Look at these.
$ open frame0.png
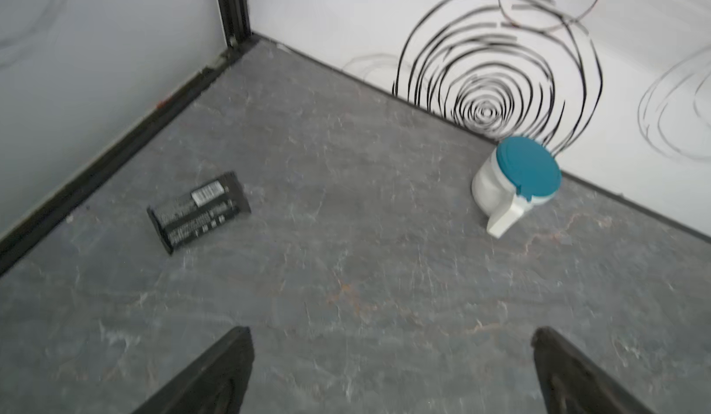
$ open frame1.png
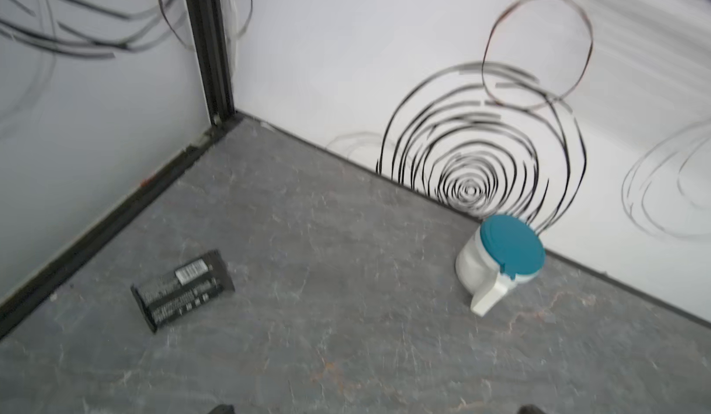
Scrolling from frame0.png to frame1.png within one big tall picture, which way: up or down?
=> Up
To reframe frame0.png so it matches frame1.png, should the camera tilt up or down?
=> Up
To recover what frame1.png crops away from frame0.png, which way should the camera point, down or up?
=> Down
